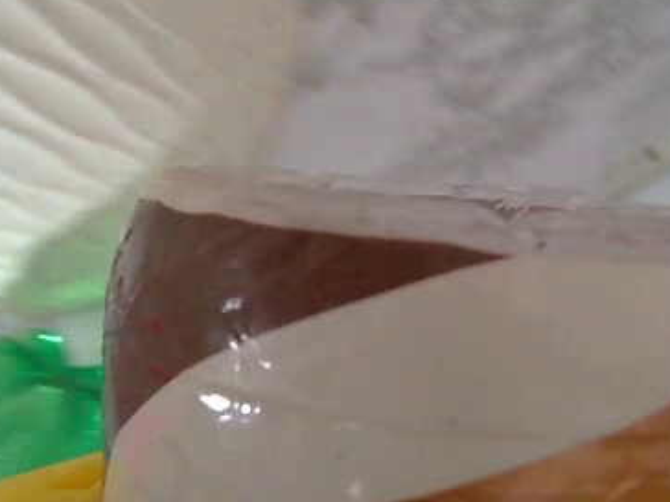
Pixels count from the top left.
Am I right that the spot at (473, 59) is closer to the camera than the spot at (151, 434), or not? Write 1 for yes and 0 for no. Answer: 0
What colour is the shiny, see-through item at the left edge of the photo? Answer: Bright green
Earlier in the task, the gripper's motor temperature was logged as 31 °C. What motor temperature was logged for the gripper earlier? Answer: The gripper's motor temperature was logged as 31 °C.
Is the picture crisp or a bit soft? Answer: Soft and slightly blurry
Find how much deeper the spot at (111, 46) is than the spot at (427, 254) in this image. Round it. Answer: about 15 cm
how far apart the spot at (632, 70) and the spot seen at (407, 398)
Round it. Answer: about 19 cm
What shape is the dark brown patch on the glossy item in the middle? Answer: A wedge tapering to a point on the right
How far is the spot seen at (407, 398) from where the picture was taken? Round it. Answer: about 6 cm
